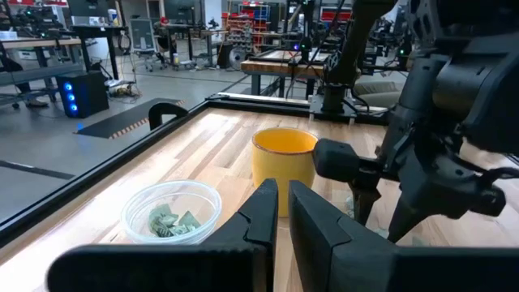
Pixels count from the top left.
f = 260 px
1. Quick check: fingertips to the cup, along the approach axis, how far, in cm? Digits only.
25.0
